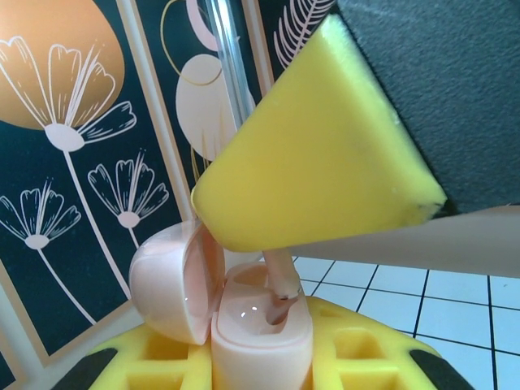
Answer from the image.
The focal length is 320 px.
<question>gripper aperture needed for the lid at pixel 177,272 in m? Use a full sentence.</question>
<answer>In reality, the lid at pixel 177,272 is 0.023 m wide.</answer>
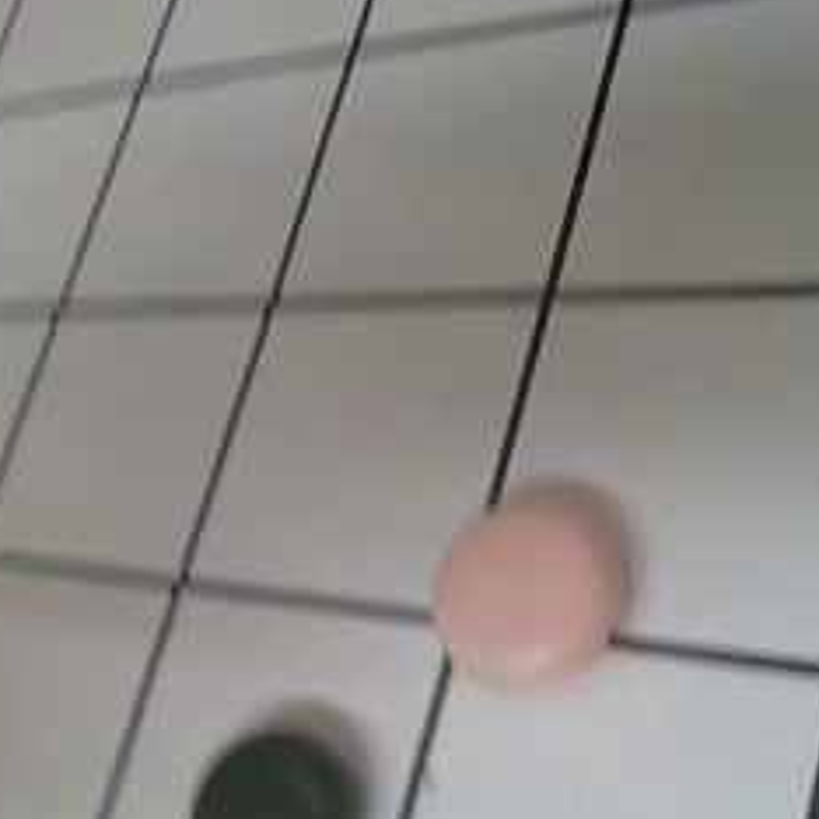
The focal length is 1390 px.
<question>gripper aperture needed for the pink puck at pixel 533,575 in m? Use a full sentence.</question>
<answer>In reality, the pink puck at pixel 533,575 is 0.049 m wide.</answer>
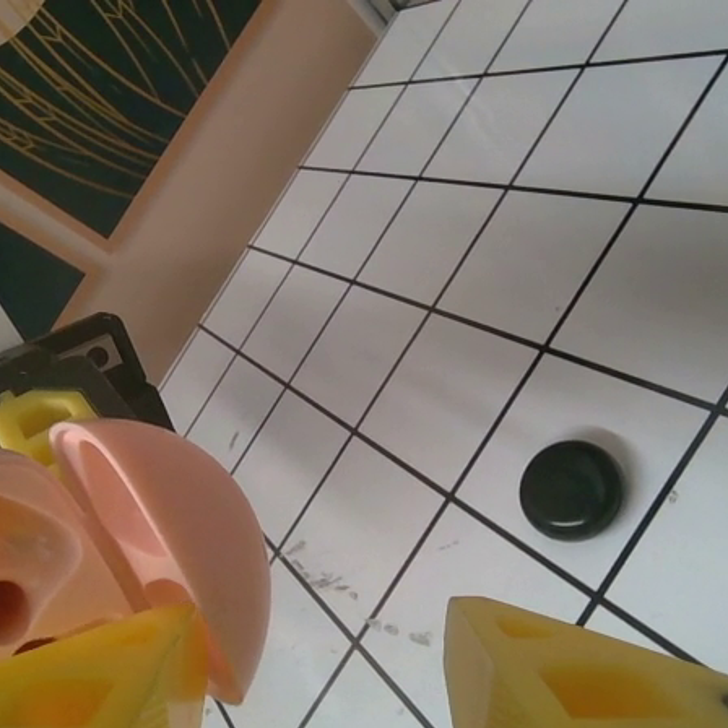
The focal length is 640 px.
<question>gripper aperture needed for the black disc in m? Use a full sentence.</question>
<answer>In reality, the black disc is 0.046 m wide.</answer>
